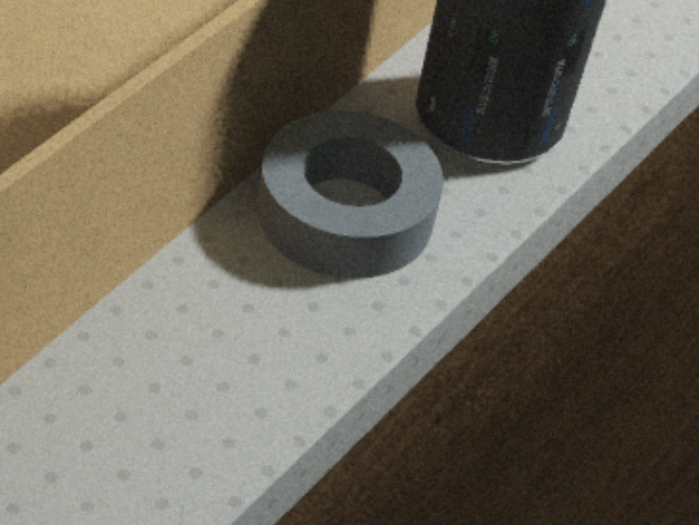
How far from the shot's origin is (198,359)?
1.467ft

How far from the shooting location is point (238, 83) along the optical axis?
462 mm

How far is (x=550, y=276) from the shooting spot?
1548mm

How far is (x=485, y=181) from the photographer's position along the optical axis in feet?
1.694

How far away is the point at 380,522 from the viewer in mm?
1317
